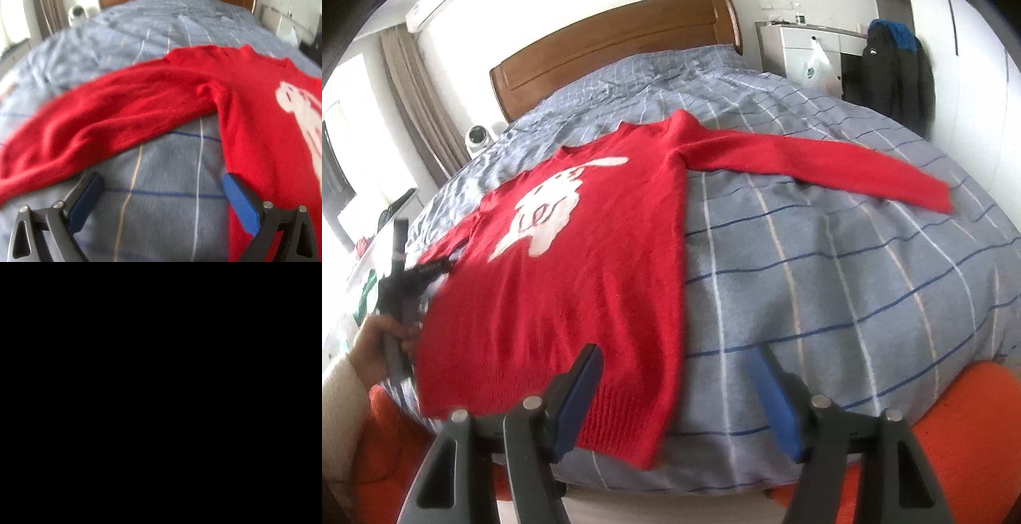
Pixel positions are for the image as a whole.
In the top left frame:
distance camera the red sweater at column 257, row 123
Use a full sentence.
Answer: Seen from the camera, the red sweater at column 257, row 123 lies at a depth of 12.3 cm.
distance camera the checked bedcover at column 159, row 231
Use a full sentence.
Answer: Seen from the camera, the checked bedcover at column 159, row 231 lies at a depth of 7.4 cm.
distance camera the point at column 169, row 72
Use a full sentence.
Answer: Seen from the camera, the point at column 169, row 72 lies at a depth of 15.6 cm.
